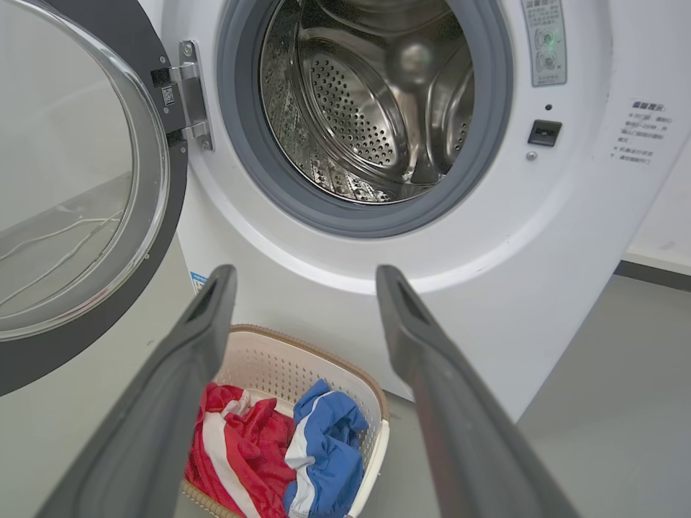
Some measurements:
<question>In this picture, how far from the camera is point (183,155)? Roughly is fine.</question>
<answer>Point (183,155) has a depth from the camera of 18 inches.</answer>
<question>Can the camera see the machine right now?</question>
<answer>yes</answer>
